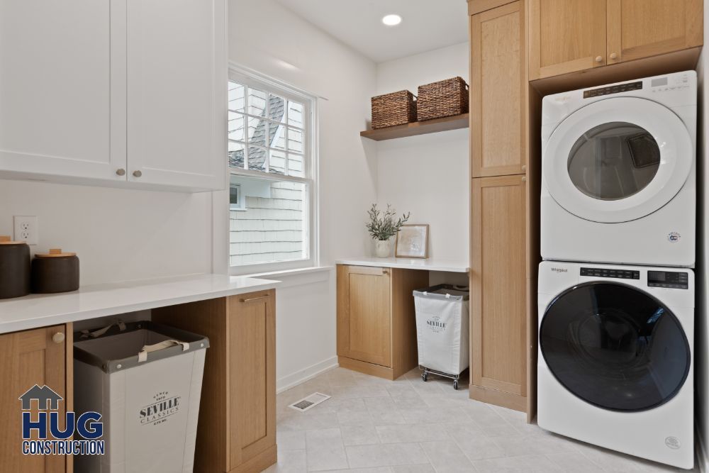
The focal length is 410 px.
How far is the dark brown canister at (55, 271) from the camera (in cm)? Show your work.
Endpoints: (31, 271), (79, 271)
Real span ≈ 18.6 cm
Span in pixels = 79 − 31 = 48 px
Depth = focal length × real span / span in pixels = 410 × 18.6 / 48 = 158.9 cm
